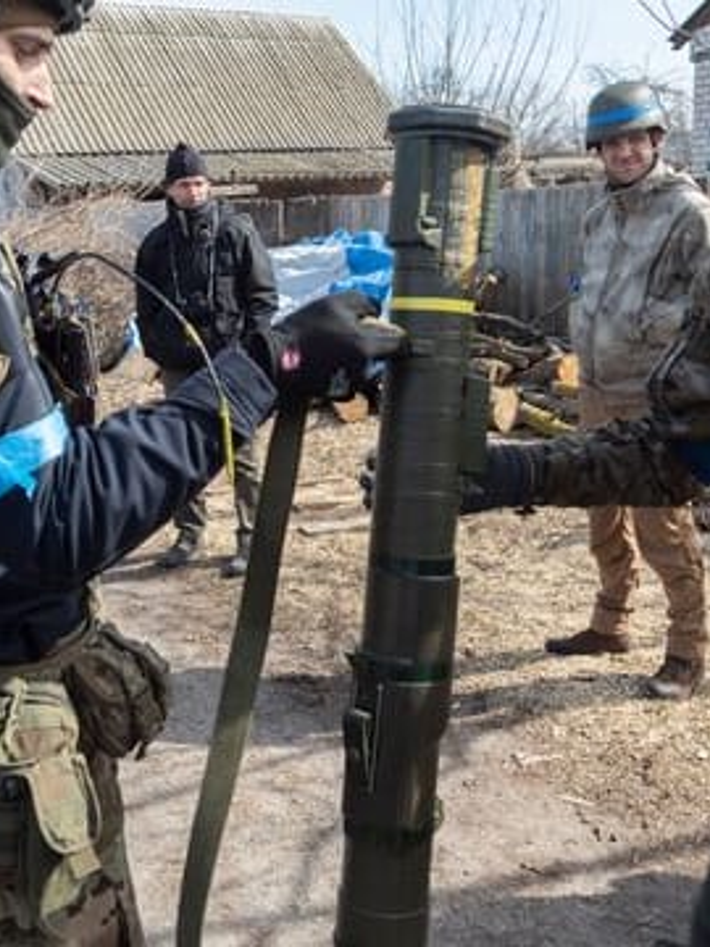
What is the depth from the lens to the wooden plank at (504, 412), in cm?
823.4
